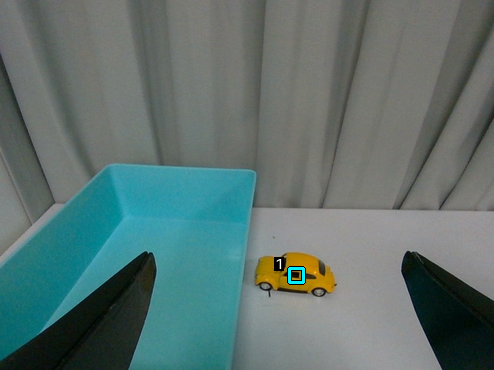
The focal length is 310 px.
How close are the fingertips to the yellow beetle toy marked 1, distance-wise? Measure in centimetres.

Around 31.3 cm

